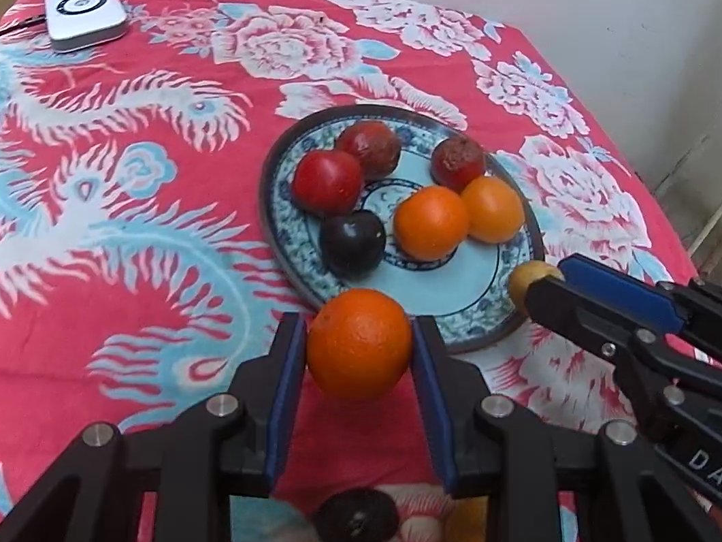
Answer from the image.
Input: Between the blue patterned plate located at 460,289 and the red apple located at 328,179, how far is it in cm? Roughly is fine. Leave out the unit.
Output: 8
Input: Depth-wise, the blue patterned plate or the dark round fruit located at 354,520: which comes first?
Output: dark round fruit
Input: Tell me if the red apple located at 328,179 would slide into a 5.1 centimeters opening without touching the sides.
Output: Yes
